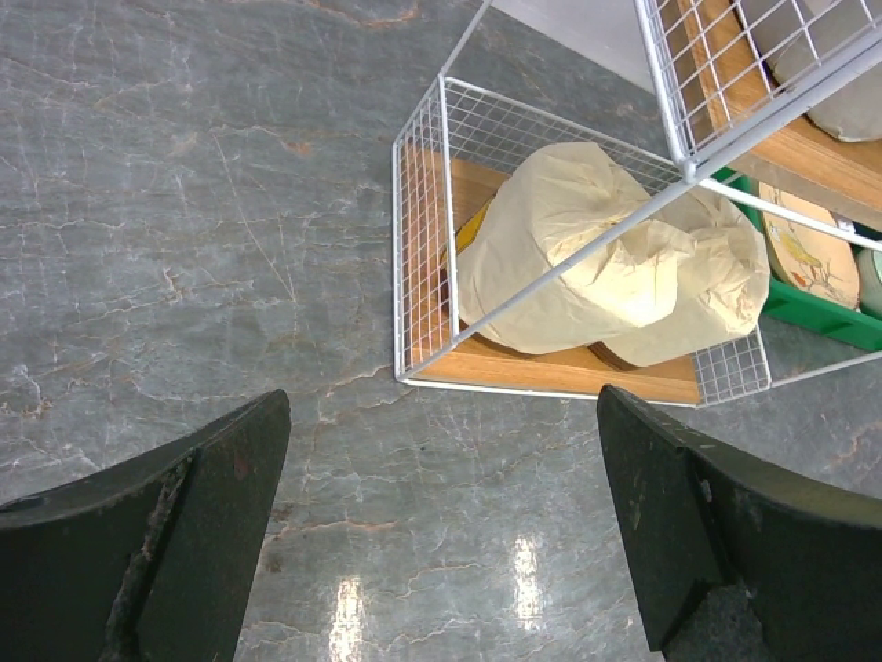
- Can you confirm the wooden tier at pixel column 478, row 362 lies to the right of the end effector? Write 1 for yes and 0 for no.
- 1
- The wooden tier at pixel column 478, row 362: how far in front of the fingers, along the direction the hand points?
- Around 150 mm to go.
